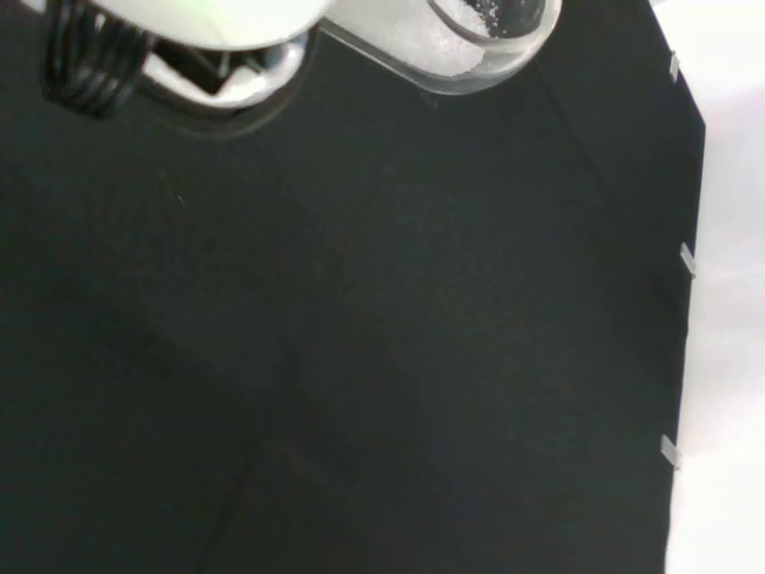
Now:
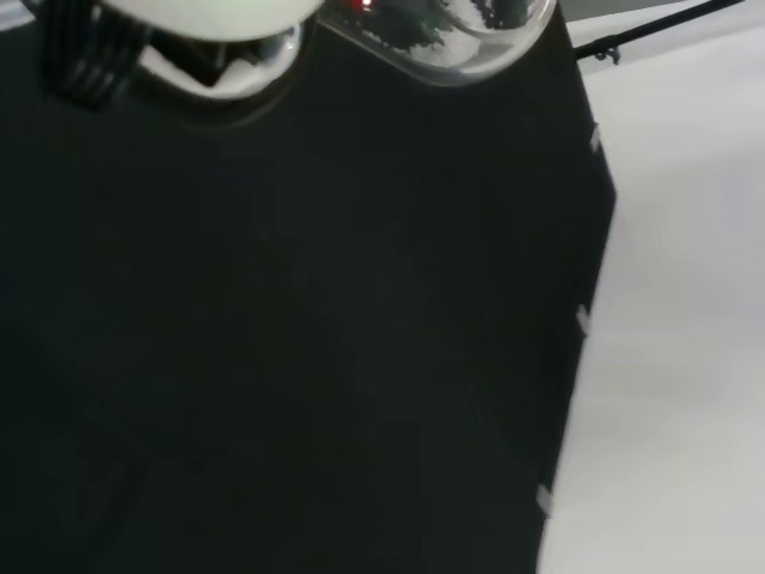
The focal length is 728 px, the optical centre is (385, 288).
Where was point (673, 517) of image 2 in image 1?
out of view
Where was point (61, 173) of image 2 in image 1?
[137, 152]
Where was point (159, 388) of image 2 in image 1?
[263, 360]
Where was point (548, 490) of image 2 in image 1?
[672, 441]
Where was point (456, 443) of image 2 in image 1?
[570, 397]
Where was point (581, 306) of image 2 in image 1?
[684, 245]
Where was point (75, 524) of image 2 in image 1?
[200, 502]
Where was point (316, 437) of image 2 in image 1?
[425, 400]
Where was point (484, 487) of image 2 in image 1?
[607, 441]
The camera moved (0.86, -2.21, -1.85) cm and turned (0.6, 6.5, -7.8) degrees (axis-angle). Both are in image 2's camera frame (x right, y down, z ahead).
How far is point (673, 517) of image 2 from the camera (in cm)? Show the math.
Same point in image 1: out of view, so can't triangulate
Depth ≈ 74.1 cm
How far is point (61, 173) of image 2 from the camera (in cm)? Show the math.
Same point in image 1: (137, 152)
Lens distortion: small
Without the rotation = (137, 152) rotated by (-0.6, -6.5, 7.8) degrees = (63, 114)
Parallax in y = 114 − 173 = -59 px
Pixels from centre = 114 − 288 = -174 px
Depth = (focal length × move down − pixels from centre × move ahead) ÷ parallax = (728 × (-2.21) − (-174) × (-1.85)) ÷ (-59) = (-1608.88 − 321.9) ÷ (-59) = -1930.78 ÷ (-59) = 32.7 cm
